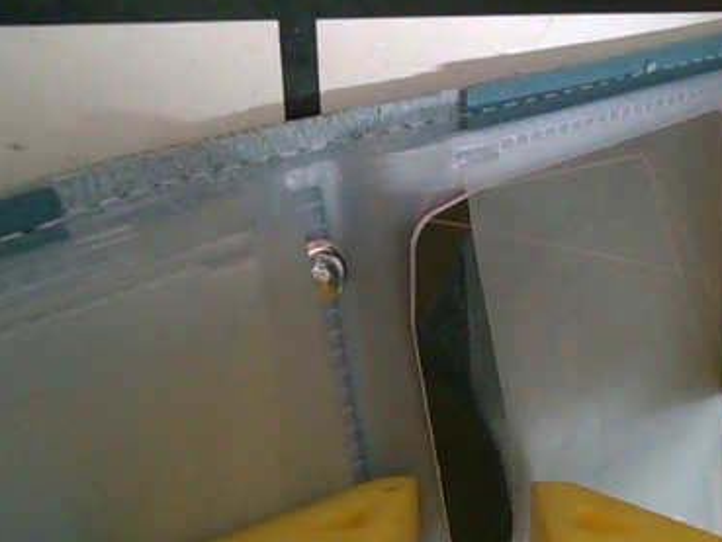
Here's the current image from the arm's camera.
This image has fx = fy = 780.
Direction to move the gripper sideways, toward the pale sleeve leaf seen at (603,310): right.
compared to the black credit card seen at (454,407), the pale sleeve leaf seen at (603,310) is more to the right in this shot.
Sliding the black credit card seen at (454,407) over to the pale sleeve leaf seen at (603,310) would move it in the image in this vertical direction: up.
